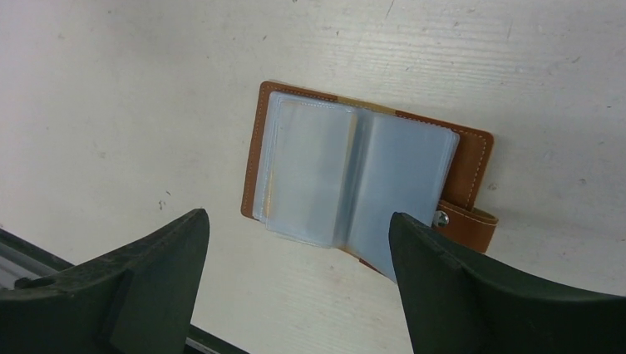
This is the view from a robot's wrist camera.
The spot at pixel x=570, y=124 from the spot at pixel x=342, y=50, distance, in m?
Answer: Estimated: 0.137 metres.
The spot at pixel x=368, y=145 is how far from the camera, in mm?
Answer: Looks like 229 millimetres.
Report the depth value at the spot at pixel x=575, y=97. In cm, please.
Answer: Approximately 19.1 centimetres.
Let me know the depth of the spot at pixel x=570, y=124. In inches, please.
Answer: Approximately 7.6 inches.
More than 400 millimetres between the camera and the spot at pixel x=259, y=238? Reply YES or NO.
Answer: NO.
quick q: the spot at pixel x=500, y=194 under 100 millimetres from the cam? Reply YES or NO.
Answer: NO.
